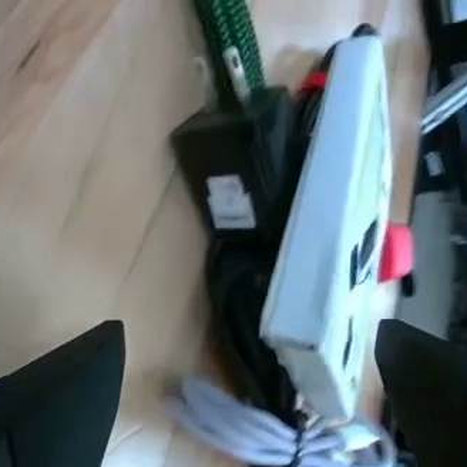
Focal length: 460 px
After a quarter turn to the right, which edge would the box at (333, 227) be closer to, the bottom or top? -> bottom
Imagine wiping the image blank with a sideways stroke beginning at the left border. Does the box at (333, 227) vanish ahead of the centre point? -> no
